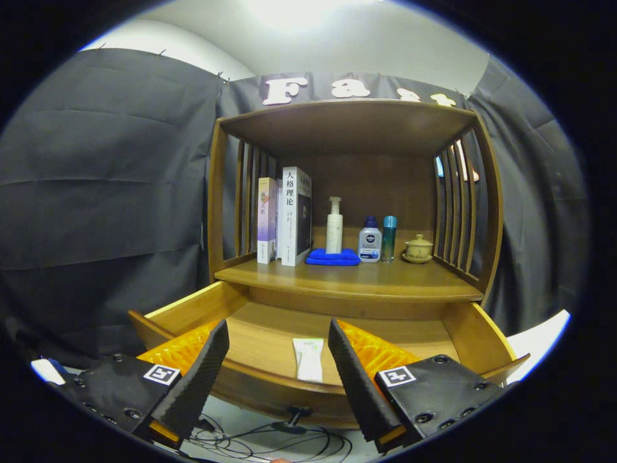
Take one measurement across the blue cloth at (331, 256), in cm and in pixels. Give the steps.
Real size ≈ 12.7 cm
Edge pixels: (308, 256), (359, 257)
Size in the image = √((359 − 308)² + (257 − 256)²) = 51 px
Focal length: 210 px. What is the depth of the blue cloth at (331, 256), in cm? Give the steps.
Depth = focal length × real size / size in the image = 210 × 12.7 / 51 = 52.3 cm
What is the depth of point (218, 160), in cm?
40.3
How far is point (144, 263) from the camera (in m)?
0.741
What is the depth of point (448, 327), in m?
0.296
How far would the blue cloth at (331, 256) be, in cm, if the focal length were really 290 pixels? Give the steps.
Depth = focal length × real size / size in the image = 290 × 12.7 / 51 = 72.2 cm
